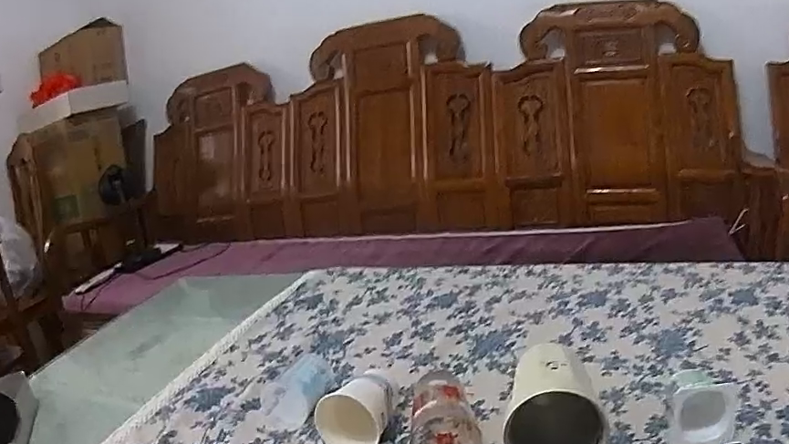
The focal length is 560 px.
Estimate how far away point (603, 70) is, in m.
1.486
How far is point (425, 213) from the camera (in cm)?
169.2
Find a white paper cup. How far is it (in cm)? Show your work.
Position in the image: (352, 415)
Endpoints: (324, 439), (395, 396)
Apparent span = √((395 - 324)² + (439 - 396)²) = 83 px
Actual span ≈ 8.5 cm
Distance from the camera = focal length × actual span / apparent span = 560 × 8.5 / 83 = 57.3 cm
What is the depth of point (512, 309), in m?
0.825
